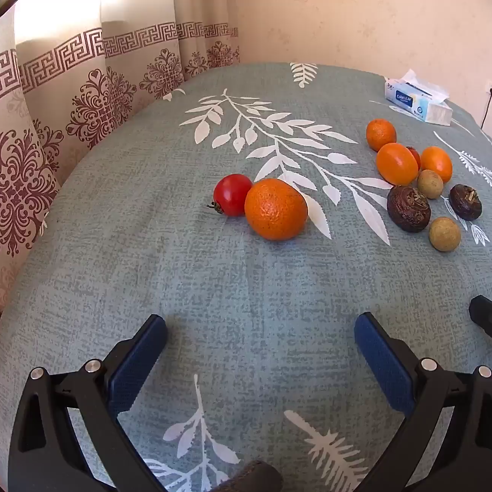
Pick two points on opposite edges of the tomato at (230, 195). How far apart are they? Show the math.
Real size ≈ 2.8 cm
Edges: (225, 215), (236, 174)
Size in pixels = sqrt((236 - 225)^2 + (215 - 174)^2) = 42 px
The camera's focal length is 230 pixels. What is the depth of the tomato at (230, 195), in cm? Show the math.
Depth = focal length * real size / size in pixels = 230 * 2.8 / 42 = 15.3 cm
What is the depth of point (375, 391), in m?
0.087
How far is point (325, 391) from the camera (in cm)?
9.0
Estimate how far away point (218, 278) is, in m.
0.126
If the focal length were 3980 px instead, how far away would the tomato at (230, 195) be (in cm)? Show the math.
Depth = focal length * real size / size in pixels = 3980 * 2.8 / 42 = 265.3 cm
